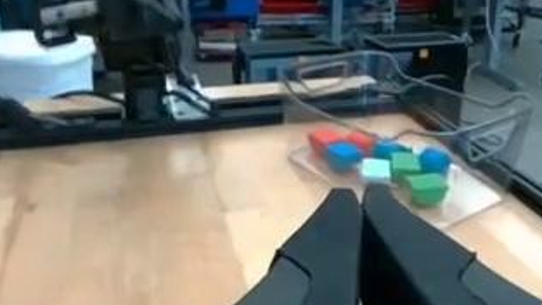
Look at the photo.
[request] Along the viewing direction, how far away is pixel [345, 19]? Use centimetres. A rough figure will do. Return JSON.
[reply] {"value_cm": 354}
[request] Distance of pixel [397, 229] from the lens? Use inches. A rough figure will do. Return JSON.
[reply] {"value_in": 3}
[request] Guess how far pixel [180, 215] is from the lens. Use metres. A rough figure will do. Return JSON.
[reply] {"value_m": 0.56}
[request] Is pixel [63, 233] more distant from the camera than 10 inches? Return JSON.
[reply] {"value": true}
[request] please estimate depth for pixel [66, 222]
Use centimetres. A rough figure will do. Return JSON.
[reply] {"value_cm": 55}
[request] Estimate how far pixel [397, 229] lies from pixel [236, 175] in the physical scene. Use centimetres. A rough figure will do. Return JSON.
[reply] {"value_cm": 55}
